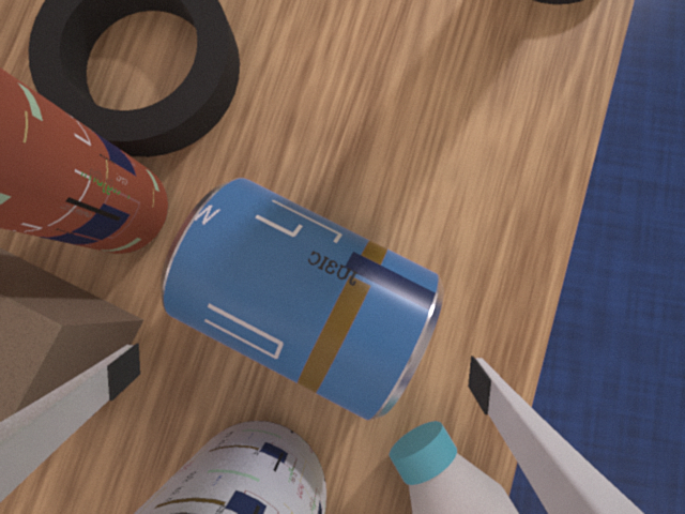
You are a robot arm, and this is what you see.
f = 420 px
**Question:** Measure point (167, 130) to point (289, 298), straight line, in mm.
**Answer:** 127

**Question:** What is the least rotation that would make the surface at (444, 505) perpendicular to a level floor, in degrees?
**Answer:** 64

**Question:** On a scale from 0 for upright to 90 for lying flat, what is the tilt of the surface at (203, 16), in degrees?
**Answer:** 90

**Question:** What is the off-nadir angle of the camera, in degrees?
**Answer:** 7

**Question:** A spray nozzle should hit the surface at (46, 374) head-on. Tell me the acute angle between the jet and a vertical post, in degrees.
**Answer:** 90

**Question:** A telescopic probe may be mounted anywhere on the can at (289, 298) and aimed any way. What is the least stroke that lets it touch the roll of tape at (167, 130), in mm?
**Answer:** 52

